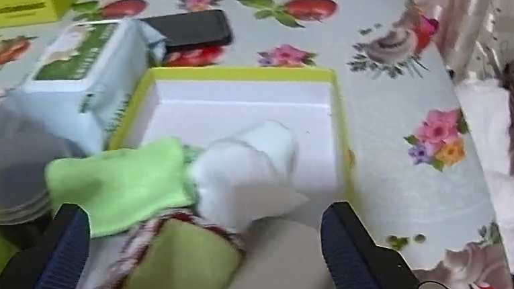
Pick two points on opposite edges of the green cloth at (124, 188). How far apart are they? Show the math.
True span: about 7.6 cm
Edges: (52, 203), (186, 176)
Span in pixels = sqrt((186 - 52)^2 + (203 - 176)^2) = 137 px
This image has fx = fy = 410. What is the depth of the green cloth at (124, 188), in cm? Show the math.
Distance = focal length * true span / span in pixels = 410 * 7.6 / 137 = 22.7 cm
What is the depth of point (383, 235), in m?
0.23
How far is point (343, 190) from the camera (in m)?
0.24
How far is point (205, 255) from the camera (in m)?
0.20
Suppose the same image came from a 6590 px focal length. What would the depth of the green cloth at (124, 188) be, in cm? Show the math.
Distance = focal length * true span / span in pixels = 6590 * 7.6 / 137 = 365.6 cm
